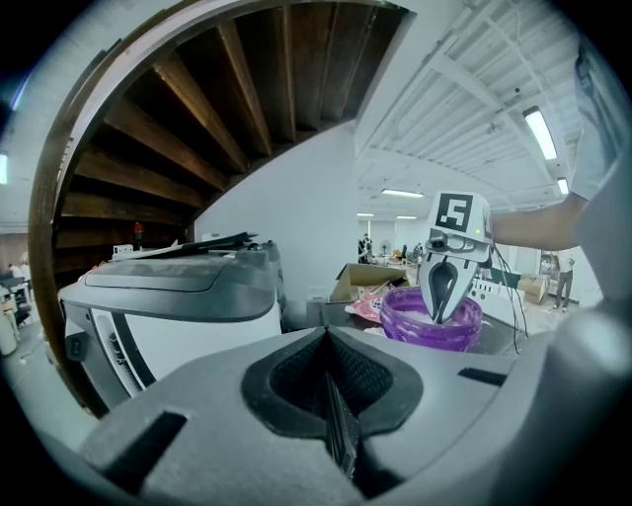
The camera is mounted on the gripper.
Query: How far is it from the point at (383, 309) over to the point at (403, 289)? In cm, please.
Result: Approx. 9.7 cm
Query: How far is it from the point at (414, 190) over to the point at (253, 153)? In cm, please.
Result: Approx. 383.9 cm
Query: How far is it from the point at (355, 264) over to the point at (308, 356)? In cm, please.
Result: Approx. 101.3 cm
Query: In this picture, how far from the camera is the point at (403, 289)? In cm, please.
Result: Approx. 28.8 cm
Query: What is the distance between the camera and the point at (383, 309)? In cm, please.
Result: Approx. 22.5 cm
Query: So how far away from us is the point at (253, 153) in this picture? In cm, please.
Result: Approx. 115.2 cm
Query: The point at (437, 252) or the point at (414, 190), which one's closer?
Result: The point at (437, 252)
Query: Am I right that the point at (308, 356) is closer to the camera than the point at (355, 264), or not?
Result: Yes
